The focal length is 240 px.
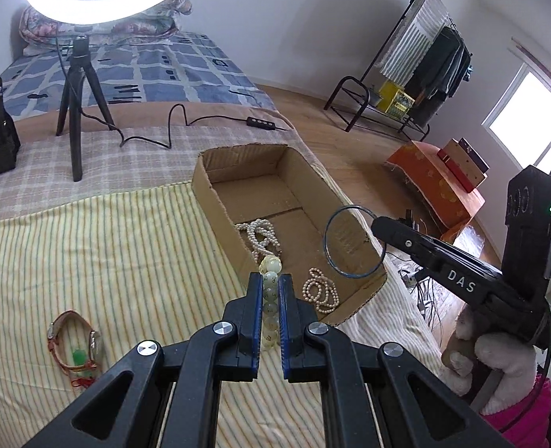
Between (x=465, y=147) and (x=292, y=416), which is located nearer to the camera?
(x=292, y=416)

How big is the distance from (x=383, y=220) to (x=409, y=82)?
2.482 meters

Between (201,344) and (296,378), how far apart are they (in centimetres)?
3.1

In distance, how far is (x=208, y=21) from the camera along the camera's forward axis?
3.483 ft

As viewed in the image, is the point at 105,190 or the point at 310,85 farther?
the point at 310,85

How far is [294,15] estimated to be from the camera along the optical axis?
1214 millimetres

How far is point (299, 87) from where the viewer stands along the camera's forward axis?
1814mm

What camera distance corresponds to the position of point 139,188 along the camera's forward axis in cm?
29.3

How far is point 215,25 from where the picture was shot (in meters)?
1.107

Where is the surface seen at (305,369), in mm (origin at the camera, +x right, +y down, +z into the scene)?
(9, 44, 64)

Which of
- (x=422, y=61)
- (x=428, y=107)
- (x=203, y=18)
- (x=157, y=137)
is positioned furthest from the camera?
(x=428, y=107)

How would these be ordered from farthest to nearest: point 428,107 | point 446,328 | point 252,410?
point 428,107 > point 446,328 > point 252,410

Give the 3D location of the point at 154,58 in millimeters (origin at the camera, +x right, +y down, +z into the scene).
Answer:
(-417, -576, 627)

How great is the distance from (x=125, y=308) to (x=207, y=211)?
15.4cm

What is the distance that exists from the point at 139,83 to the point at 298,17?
1.402 m

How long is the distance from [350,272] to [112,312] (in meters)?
0.315

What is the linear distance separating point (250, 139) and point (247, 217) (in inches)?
8.32

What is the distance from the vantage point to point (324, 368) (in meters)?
0.063

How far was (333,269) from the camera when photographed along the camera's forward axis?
1.110 feet

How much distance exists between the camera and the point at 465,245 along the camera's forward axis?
1.538 m

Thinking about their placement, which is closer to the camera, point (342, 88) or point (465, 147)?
point (465, 147)

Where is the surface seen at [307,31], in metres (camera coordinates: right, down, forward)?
(0.249, -1.400, 1.365)

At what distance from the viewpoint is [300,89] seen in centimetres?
183.6
